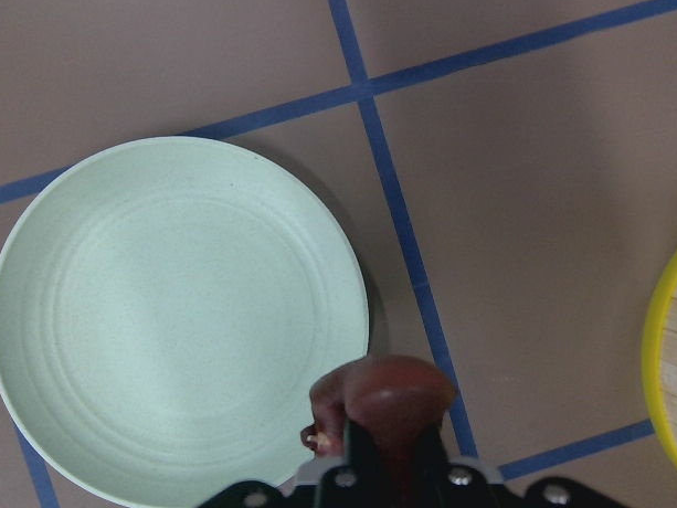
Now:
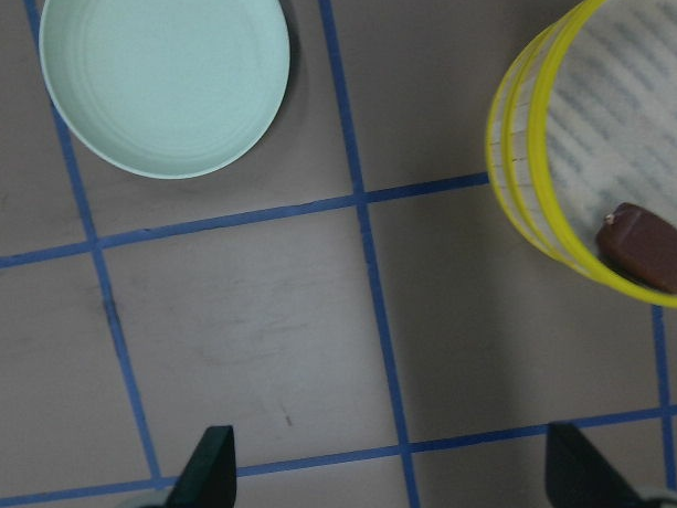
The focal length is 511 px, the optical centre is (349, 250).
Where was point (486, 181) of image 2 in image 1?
[651, 432]
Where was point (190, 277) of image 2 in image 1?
out of view
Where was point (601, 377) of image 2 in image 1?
out of view
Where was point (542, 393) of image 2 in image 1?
out of view
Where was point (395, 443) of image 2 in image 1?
out of view
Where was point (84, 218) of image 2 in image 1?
out of view
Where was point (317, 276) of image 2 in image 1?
out of view
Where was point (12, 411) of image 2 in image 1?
out of view
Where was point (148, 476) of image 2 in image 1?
out of view
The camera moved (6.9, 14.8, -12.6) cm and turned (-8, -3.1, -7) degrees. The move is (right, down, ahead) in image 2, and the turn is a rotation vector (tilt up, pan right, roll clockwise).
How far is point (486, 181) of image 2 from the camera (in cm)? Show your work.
Match in image 1: (651, 432)
Lens distortion: small
With the camera's turn undone = (651, 432) rotated by (8, 3.1, 7) degrees = (655, 396)
Shift in y = 396 - 181 = 215 px
Pixels from centre = 396 - 250 = 146 px
Depth = (focal length * move down - pixels from centre * move ahead) / shift = (511 * 14.8 - 146 * (-12.6)) / 215 = (7562.8 - (-1839.6)) / 215 = 9402.4 / 215 = 43.7 cm
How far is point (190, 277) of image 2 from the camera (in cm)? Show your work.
Match in image 1: out of view, so can't triangulate
Depth ≈ 45.6 cm
